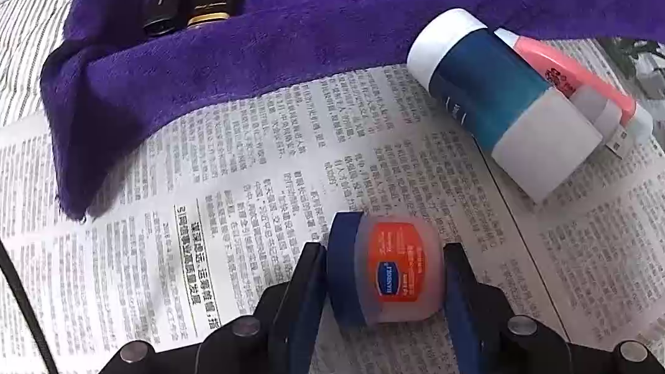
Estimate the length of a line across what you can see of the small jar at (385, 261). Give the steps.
Actual size ≈ 3.3 cm
Edges: (385, 216), (385, 322)
Apparent size = 322 - 216 = 106 px
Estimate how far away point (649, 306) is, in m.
0.117
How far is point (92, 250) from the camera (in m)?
0.118
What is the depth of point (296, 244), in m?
0.128
